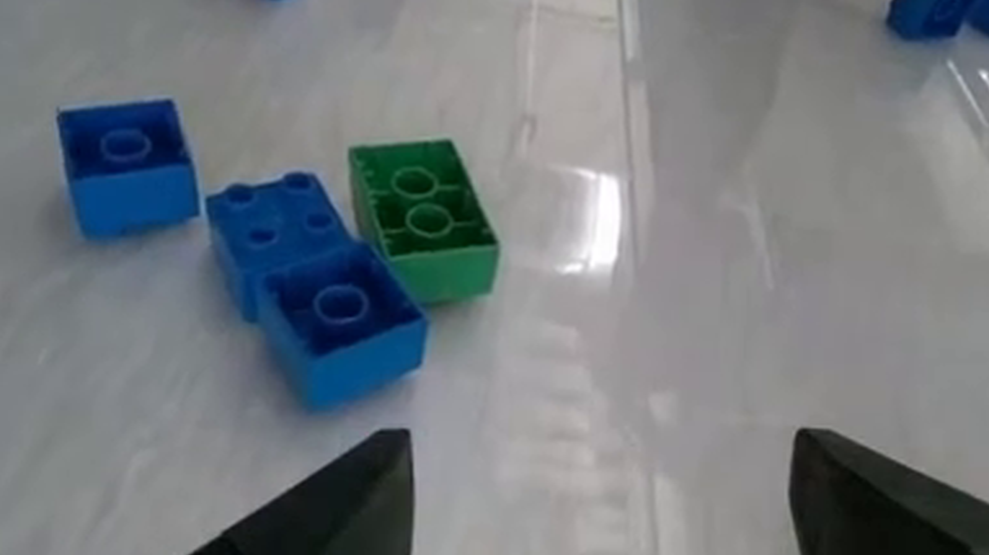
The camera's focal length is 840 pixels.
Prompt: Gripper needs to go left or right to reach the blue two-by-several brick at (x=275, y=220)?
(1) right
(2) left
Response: (2)

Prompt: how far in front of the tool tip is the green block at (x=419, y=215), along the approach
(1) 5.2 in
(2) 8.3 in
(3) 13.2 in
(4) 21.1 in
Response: (1)

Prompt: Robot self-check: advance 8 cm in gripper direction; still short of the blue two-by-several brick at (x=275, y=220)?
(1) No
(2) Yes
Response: (2)

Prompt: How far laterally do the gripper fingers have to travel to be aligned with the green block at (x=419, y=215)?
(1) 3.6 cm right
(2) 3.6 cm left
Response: (2)

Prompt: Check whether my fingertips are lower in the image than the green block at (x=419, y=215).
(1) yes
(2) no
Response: (1)

